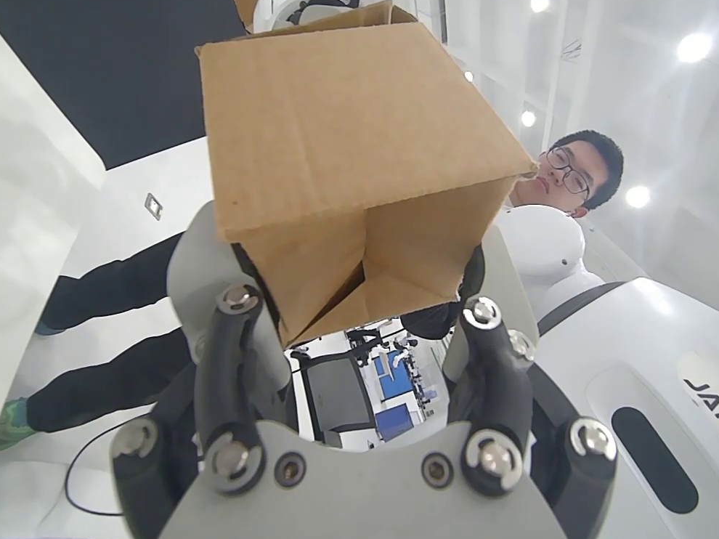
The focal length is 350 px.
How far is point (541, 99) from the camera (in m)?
4.756
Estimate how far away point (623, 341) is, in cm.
27.0
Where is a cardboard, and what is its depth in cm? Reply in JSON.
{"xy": [362, 181], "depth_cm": 7.9}
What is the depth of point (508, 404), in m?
0.067
